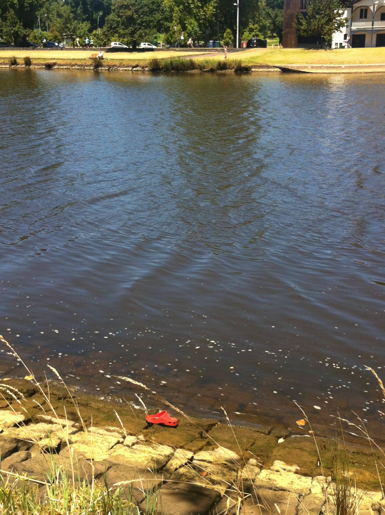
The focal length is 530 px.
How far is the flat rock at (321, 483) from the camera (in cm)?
443.0
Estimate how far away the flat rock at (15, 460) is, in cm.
444.5
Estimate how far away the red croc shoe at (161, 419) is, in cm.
555.9
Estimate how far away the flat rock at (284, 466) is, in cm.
478.9
